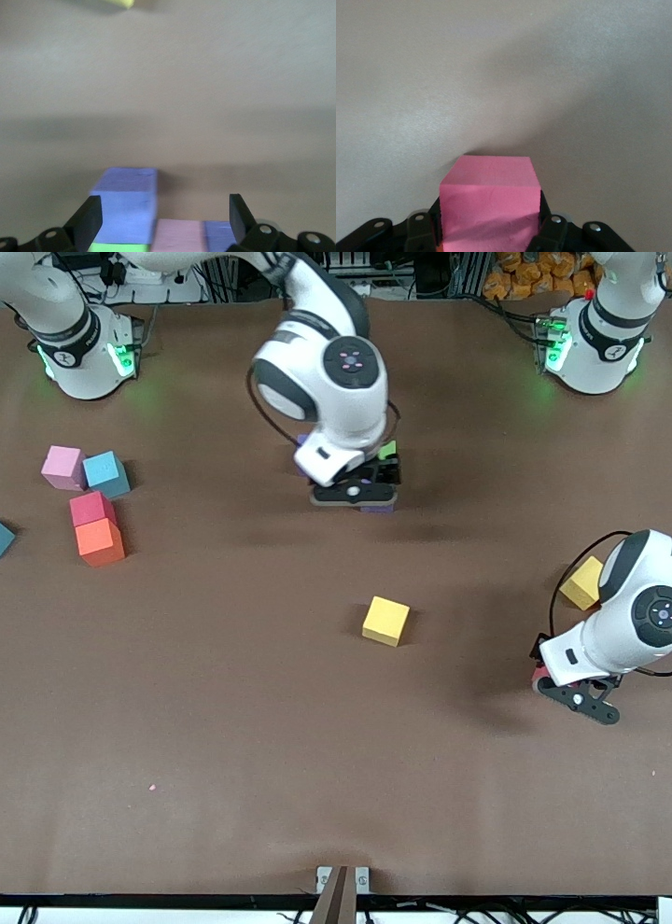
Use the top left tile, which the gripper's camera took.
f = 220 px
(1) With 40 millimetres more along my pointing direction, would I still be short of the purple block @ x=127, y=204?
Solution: Yes.
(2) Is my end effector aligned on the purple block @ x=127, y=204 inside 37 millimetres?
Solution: No.
